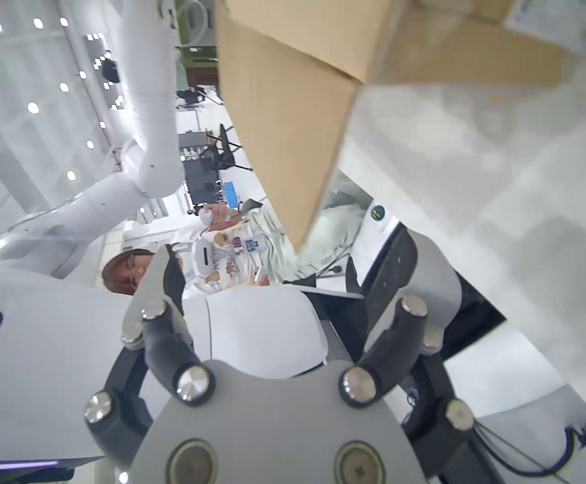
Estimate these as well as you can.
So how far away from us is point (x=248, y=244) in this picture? 0.942 m.
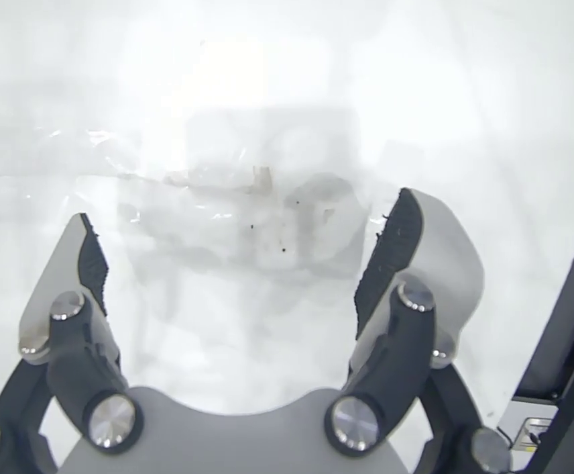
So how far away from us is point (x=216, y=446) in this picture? 0.058 m.
